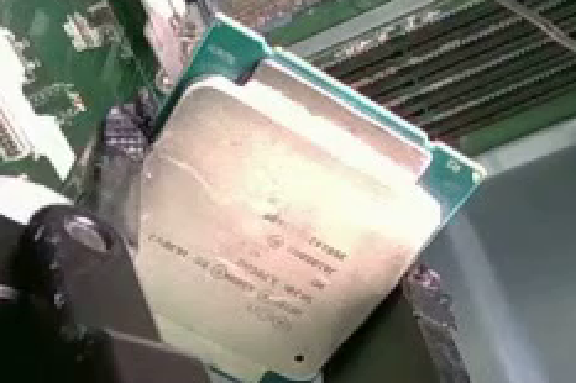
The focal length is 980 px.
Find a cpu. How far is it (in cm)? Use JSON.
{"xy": [292, 218], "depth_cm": 14.3}
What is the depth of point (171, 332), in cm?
15.5
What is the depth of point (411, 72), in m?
0.291
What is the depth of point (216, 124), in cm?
13.6
